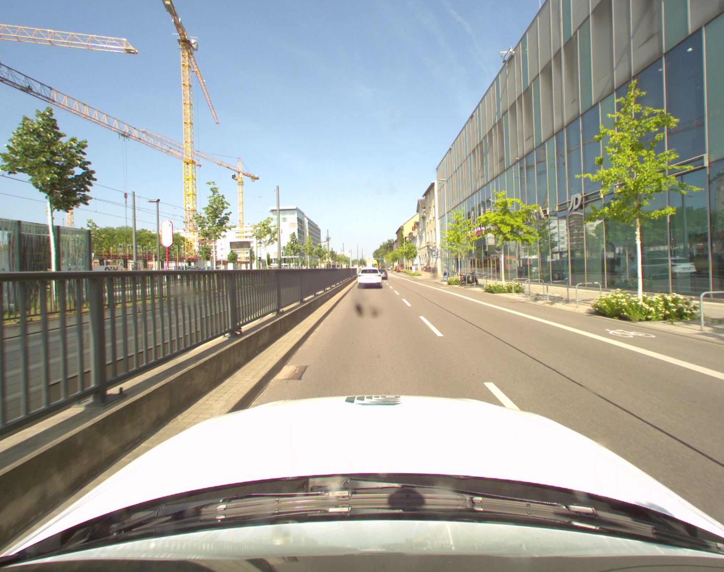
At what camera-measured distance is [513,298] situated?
52.1 feet

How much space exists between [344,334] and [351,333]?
0.20 m

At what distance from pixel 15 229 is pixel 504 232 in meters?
19.8

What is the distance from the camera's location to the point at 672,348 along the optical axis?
5995mm

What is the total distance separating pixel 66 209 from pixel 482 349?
41.1 ft

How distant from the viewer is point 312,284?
39.3ft

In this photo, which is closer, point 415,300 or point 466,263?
point 415,300

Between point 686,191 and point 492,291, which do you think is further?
point 492,291

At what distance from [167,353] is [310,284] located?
26.8 ft

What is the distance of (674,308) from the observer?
8.63 m

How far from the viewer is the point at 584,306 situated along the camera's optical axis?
11.9 meters

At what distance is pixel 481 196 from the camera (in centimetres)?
3373

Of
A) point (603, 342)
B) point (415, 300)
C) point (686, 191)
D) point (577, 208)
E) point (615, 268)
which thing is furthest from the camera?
point (615, 268)

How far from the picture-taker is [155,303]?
3.33 m

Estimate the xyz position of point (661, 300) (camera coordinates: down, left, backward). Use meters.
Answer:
(0.38, -7.94, -8.84)

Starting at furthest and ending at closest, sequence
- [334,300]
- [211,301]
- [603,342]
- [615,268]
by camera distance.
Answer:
[615,268], [334,300], [603,342], [211,301]

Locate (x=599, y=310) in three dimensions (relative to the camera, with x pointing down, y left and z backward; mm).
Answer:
(732, -7206, -10182)

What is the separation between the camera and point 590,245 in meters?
17.4

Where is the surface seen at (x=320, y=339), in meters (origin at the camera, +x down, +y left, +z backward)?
(1.13, 0.90, -7.35)

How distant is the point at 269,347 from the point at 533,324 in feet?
21.3

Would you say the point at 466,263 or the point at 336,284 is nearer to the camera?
the point at 336,284

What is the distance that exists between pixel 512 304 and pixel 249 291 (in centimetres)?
1084

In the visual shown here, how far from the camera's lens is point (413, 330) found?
809 cm
